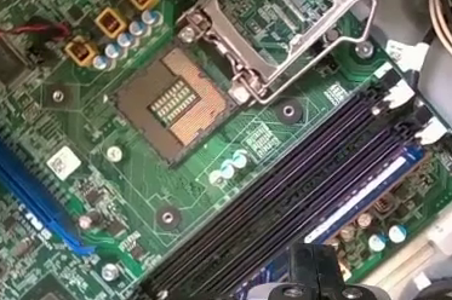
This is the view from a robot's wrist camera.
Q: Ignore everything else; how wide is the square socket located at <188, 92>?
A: My estimate is 4 cm.
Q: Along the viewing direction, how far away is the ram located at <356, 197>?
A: The depth is 19 cm.
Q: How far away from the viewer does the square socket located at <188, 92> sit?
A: I'd estimate 22 cm.
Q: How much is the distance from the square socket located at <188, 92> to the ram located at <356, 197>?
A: That's roughly 9 cm.
